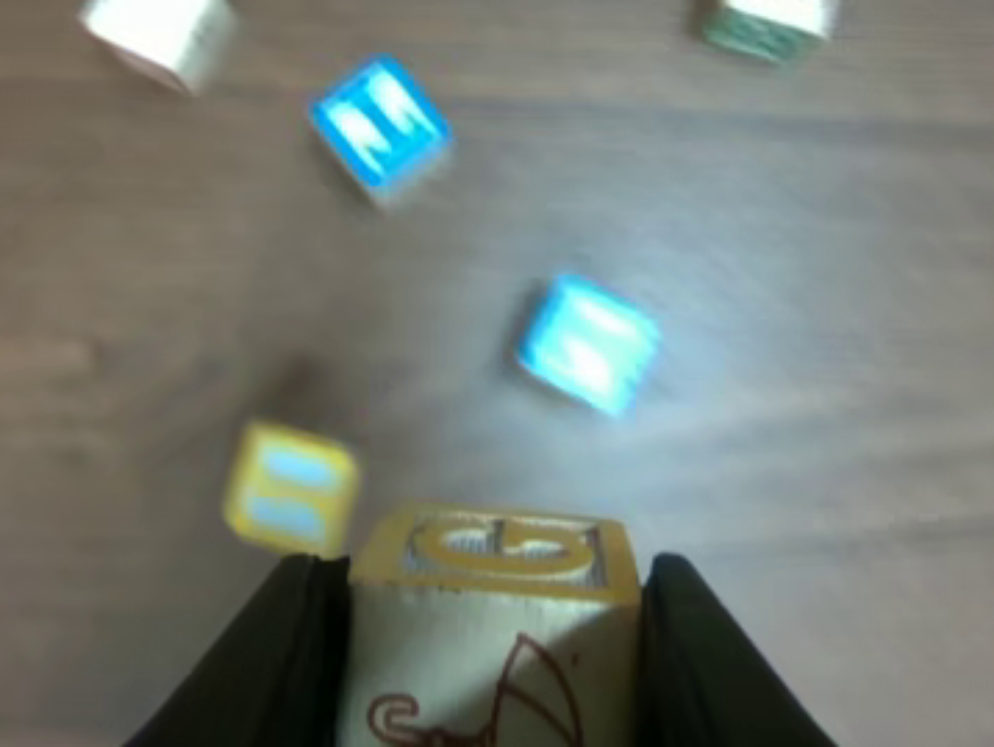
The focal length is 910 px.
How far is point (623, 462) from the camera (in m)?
0.290
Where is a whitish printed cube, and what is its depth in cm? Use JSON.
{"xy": [159, 12], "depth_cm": 27.2}
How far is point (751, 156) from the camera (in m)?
0.302
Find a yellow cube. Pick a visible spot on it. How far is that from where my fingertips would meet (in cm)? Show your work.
Where the fingertips would meet: pixel (451, 607), depth ≈ 9.5 cm
Yellow cube: pixel (295, 479), depth ≈ 25.8 cm
Ahead = object depth − fingertip depth = 25.8 − 9.5 = 16.3 cm
Right of the fingertips ≈ -4.6 cm
Down from the fingertips ≈ 2.1 cm
Total distance = √(ahead² + right² + down²) = √(16.3² + (-4.6)² + 2.1²) = 17.1 cm
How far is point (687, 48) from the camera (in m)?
0.306
